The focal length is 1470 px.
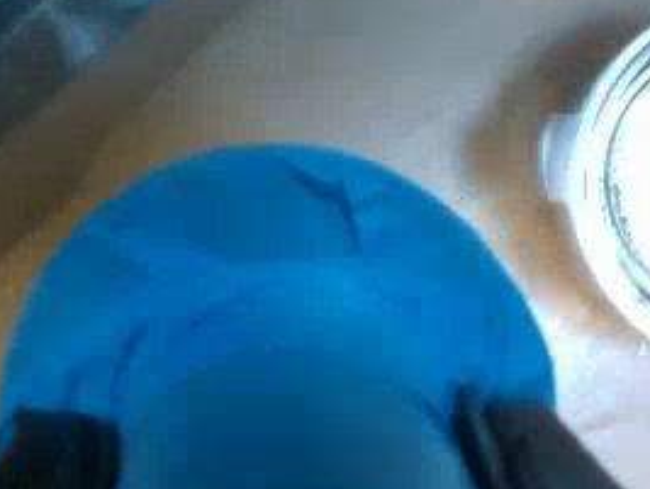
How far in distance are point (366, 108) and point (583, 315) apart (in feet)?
0.17

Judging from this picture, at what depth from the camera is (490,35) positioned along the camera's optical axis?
0.871 feet

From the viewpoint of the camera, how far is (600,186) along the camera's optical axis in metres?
0.24

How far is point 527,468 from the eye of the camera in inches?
4.09

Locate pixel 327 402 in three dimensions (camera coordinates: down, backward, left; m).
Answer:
(0.011, -0.100, 0.000)

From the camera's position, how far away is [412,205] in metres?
0.13

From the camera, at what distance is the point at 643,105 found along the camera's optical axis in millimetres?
250

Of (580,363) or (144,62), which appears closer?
(144,62)

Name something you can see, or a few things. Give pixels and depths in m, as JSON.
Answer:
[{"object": "blue tamper", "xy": [264, 307], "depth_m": 0.115}]

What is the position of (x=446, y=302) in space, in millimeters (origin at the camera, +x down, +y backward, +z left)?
(5, -127, -10)

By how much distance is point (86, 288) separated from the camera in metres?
0.12

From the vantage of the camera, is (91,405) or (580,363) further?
(580,363)

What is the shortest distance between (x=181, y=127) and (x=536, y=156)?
0.210 ft

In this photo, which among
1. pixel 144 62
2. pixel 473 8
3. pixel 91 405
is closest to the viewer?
pixel 91 405

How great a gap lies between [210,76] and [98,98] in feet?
0.14

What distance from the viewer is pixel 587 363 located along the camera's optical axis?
0.27 meters

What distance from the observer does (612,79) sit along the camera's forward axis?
239 millimetres

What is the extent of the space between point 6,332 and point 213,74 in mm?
59
